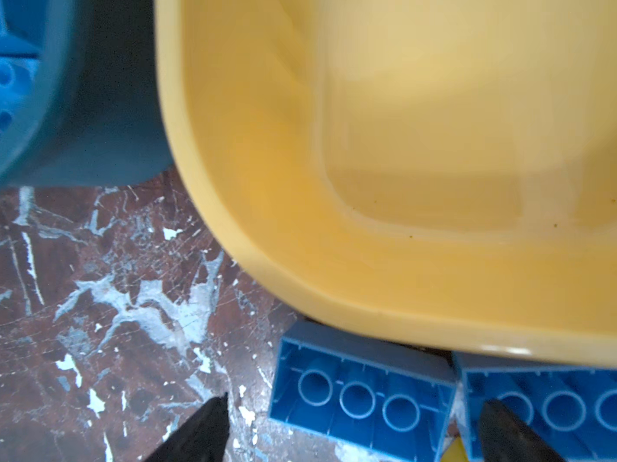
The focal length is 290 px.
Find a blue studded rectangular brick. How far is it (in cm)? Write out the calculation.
Location: (364, 391)
Endpoints: (277, 368), (449, 418)
Span in pixels = sqrt((449 - 277)**2 + (418 - 368)**2) = 179 px
Real span ~ 6.4 cm
Distance from the camera = focal length * real span / span in pixels = 290 * 6.4 / 179 = 10.4 cm
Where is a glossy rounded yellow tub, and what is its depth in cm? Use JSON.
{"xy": [483, 166], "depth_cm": 11.0}
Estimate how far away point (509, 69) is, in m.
0.11
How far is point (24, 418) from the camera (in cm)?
15.6
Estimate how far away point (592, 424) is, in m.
0.10
